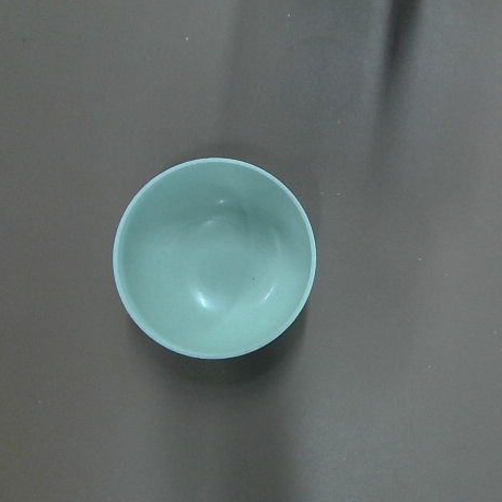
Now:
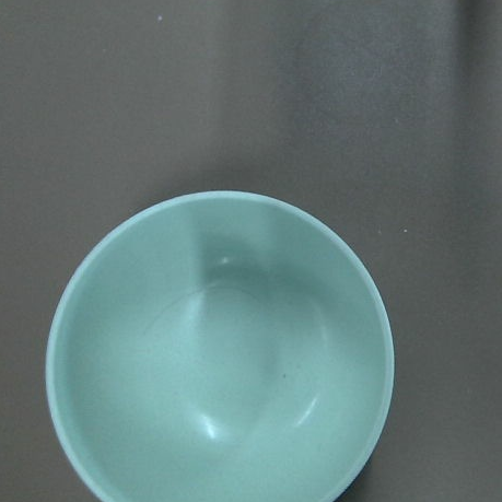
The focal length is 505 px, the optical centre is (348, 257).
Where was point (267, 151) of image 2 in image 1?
[252, 134]
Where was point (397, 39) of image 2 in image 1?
[344, 67]
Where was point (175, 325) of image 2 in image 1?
[186, 240]
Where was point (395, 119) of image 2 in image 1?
[338, 120]
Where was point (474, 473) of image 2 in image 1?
[366, 347]
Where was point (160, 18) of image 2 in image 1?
[187, 38]
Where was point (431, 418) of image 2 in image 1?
[343, 312]
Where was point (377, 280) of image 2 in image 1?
[317, 224]
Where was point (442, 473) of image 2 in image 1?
[347, 345]
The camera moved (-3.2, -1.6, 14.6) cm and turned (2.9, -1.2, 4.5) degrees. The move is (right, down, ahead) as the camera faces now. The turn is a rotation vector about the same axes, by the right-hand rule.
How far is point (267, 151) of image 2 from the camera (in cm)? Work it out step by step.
In image 1: (252, 134)
Lens distortion: small
With the camera's turn undone = (252, 134) rotated by (-2.9, 1.2, -4.5) degrees = (256, 169)
Disparity in y = 169 - 151 = 18 px
Pixels from centre = 169 - 257 = -88 px
Depth = (focal length · move down - pixels from centre · move ahead) / disparity = (505 · (-1.6) - (-88) · 14.6) / 18 = (-808 - (-1284.8)) / 18 = 476.8 / 18 = 26.5 cm
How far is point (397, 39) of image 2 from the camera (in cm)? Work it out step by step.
In image 1: (344, 67)
Lens distortion: small
With the camera's turn undone = (344, 67) rotated by (-2.9, 1.2, -4.5) degrees = (341, 96)
Disparity in y = 96 - 39 = 57 px
Pixels from centre = 96 - 257 = -161 px
Depth = (focal length · move down - pixels from centre · move ahead) / disparity = (505 · (-1.6) - (-161) · 14.6) / 57 = (-808 - (-2350.6)) / 57 = 1542.6 / 57 = 27.1 cm
